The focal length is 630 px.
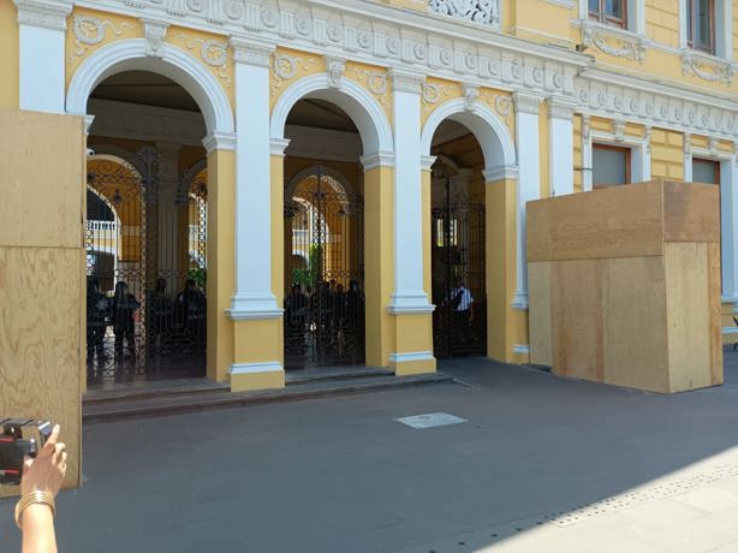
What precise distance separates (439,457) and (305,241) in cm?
1002

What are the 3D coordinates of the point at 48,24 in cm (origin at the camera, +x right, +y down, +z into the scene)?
(-372, -293, 737)

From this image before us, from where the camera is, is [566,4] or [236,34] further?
[566,4]

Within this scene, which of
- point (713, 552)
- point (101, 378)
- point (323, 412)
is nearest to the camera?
point (713, 552)

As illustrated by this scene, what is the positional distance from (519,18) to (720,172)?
716 cm

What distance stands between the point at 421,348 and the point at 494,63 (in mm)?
5017

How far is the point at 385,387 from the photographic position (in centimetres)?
897

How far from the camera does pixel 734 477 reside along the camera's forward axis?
5.10 meters

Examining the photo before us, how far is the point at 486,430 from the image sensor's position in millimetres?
6668

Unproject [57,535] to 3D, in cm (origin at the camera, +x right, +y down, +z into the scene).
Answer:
(-194, 161, 395)

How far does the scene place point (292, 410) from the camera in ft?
25.2

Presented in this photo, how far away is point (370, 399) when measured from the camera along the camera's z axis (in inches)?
329

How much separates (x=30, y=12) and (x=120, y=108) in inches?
234

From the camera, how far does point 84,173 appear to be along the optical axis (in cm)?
493

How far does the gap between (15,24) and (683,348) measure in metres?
9.50

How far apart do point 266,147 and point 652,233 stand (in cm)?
547

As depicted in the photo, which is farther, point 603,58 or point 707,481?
point 603,58

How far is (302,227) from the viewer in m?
19.2

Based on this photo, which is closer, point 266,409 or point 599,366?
point 266,409

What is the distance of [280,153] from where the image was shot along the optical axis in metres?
8.88

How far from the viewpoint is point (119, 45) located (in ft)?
25.6

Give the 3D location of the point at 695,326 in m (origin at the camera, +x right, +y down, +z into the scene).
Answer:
(4.68, 0.72, 9.09)

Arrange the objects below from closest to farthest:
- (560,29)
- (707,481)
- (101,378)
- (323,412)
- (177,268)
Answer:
(707,481) < (323,412) < (101,378) < (560,29) < (177,268)
